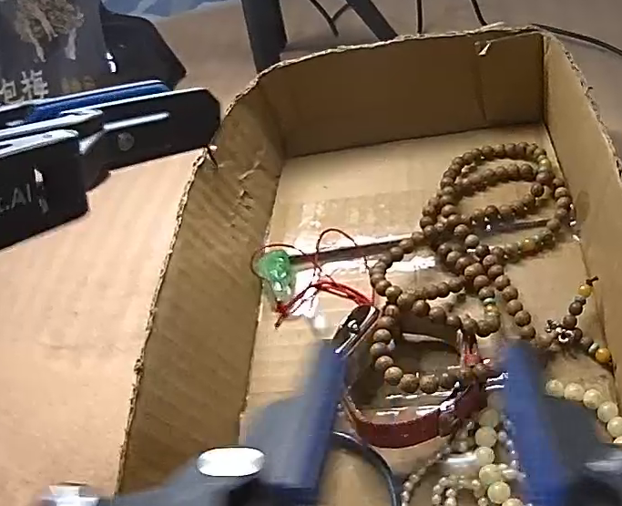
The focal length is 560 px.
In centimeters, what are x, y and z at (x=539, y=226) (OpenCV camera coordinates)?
(10.5, -1.2, 24.4)

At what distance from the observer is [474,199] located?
0.262 m

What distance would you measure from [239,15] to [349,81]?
0.872 feet

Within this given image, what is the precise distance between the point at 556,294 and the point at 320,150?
0.161 meters

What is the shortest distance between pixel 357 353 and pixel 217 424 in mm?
65

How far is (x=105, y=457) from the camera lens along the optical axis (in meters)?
0.249

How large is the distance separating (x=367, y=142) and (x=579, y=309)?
0.523ft

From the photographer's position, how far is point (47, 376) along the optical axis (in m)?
0.294

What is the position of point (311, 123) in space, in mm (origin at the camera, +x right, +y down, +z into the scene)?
(-1, -72, 310)

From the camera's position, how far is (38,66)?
431 millimetres

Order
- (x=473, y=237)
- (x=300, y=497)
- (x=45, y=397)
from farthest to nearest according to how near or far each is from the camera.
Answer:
(x=45, y=397)
(x=473, y=237)
(x=300, y=497)

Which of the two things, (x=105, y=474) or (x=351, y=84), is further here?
(x=351, y=84)

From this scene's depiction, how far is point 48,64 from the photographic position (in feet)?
1.391

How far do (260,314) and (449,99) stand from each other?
0.493 ft

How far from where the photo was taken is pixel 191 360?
217 millimetres

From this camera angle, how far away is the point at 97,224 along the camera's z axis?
363 millimetres

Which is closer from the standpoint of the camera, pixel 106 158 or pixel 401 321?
pixel 106 158

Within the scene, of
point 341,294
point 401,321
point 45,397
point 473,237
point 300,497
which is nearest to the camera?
point 300,497

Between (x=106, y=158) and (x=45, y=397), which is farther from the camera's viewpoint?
(x=45, y=397)

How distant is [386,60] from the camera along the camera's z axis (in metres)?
0.278

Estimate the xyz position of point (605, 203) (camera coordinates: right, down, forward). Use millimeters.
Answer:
(113, -18, 194)

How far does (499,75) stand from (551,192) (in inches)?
2.75

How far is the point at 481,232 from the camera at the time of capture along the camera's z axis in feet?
0.824
